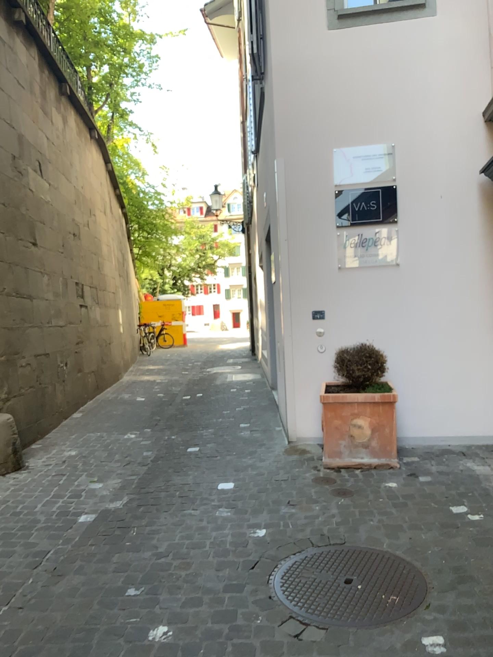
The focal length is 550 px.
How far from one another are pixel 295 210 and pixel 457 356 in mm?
1817

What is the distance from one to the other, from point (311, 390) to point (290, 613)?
252cm

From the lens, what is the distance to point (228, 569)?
2693 millimetres

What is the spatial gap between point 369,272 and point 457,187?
971 millimetres

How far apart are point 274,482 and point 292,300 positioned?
5.22ft

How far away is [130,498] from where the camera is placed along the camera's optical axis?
3762 mm

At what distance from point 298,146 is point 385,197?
863 millimetres

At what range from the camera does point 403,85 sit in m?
4.58

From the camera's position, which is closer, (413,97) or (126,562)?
(126,562)

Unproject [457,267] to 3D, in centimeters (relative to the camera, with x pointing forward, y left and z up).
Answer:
(452, -171, 49)

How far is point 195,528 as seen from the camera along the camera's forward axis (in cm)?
320

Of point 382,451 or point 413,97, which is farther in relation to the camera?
point 413,97

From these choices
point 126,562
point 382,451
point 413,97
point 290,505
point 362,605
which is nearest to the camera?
point 362,605

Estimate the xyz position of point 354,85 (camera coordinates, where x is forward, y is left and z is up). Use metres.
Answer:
(4.64, -0.90, 2.03)

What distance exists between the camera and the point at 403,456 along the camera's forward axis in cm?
428

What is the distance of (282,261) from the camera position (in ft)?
15.6

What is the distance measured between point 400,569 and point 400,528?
0.45 metres

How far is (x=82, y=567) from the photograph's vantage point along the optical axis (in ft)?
9.34

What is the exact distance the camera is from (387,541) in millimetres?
2896

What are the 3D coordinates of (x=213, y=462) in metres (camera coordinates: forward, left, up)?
(4.45, 0.28, -1.09)

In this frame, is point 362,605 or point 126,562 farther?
point 126,562

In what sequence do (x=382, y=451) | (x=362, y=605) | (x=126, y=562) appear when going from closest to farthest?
(x=362, y=605)
(x=126, y=562)
(x=382, y=451)

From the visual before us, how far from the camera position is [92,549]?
3.04 metres
